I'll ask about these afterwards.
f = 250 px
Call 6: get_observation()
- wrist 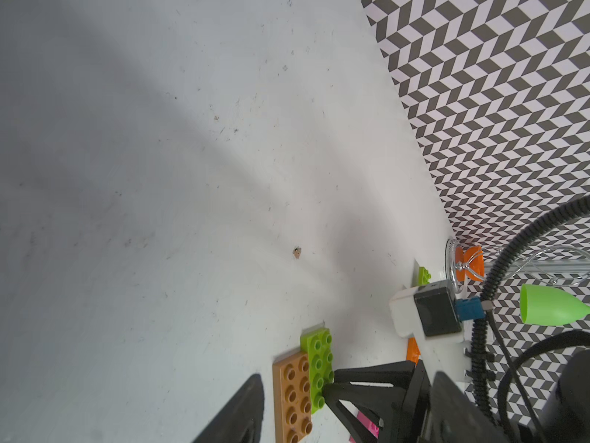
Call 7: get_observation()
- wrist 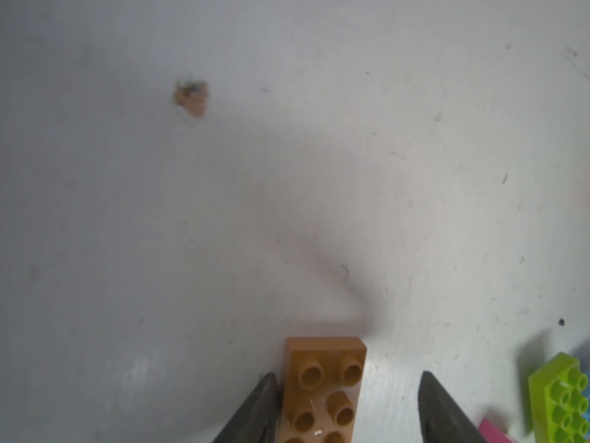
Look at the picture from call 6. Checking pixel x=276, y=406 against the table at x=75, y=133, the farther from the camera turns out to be pixel x=276, y=406.
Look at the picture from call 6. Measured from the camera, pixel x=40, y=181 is 13cm away.
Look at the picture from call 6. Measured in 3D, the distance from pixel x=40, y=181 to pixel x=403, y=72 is 51cm.
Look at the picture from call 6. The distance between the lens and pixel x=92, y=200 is 14cm.
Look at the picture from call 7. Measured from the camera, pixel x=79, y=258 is 8cm away.
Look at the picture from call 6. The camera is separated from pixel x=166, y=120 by 17cm.
